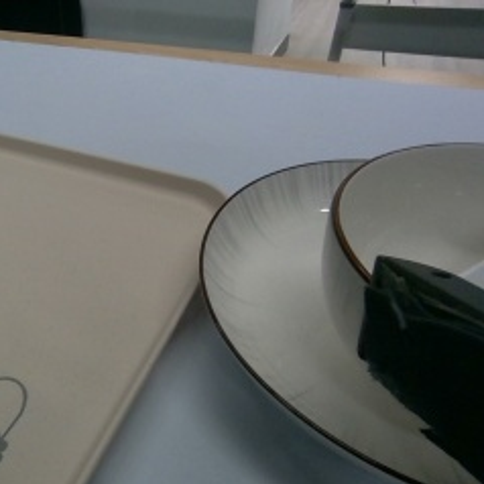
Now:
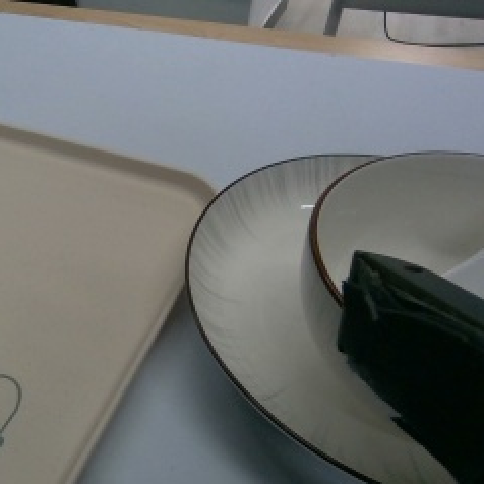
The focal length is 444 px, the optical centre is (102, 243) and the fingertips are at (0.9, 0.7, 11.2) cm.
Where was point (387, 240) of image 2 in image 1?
[408, 239]
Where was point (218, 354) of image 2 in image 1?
[239, 352]
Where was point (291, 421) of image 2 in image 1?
[320, 420]
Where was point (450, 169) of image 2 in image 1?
[470, 161]
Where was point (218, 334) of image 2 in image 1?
[236, 334]
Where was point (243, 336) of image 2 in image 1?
[261, 338]
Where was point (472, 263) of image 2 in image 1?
out of view
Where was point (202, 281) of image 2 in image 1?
[217, 281]
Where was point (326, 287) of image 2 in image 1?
[360, 276]
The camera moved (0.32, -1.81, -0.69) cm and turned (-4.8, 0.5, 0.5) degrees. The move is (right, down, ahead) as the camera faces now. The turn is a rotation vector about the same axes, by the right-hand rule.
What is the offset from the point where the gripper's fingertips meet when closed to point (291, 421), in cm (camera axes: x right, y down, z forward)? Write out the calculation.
In image 1: (320, 420)
Lens distortion: small
Corrected for the turn = (320, 420) rotated by (4.8, -0.5, -0.5) degrees = (310, 376)
Disparity in y = 376 - 421 = -45 px
Pixels from centre = 376 - 243 = 133 px
Depth = (focal length × move down - pixels from centre × move ahead) / disparity = (444 × (-1.81) - 133 × (-0.69)) / (-45) = (-803.64 - (-91.77)) / (-45) = -711.87 / (-45) = 15.8 cm
Right of the camera = (x - centre x) × depth / focal length = (291 - 102) × 15.8 / 444 = 6.7 cm
Down from the camera = (y - centre y) × depth / focal length = (421 - 243) × 15.8 / 444 = 6.3 cm
Offset = (right, down, depth) - fingertips = (6.7, 6.3, 15.8) - (0.9, 0.7, 11.2) = (5.8, 5.6, 4.6) cm
Would the fingertips close on that exact spot? no
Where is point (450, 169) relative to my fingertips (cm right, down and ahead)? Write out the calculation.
In image 1: (470, 161)
Lens distortion: small
Corrected for the turn = (470, 161) rotated by (4.8, -0.5, -0.5) degrees = (470, 119)
Disparity in y = 119 - 169 = -50 px
Pixels from centre = 119 - 243 = -124 px
Depth = (focal length × move down - pixels from centre × move ahead) / disparity = (444 × (-1.81) - (-124) × (-0.69)) / (-50) = (-803.64 - 85.56) / (-50) = -889.2 / (-50) = 17.8 cm
Right of the camera ≈ 14.1 cm
Down from the camera ≈ -3.0 cm
Offset = (right, down, depth) - fingertips = (14.1, -3.0, 17.8) - (0.9, 0.7, 11.2) = (13.2, -3.7, 6.6) cm
Would the fingertips close on that exact spot? no
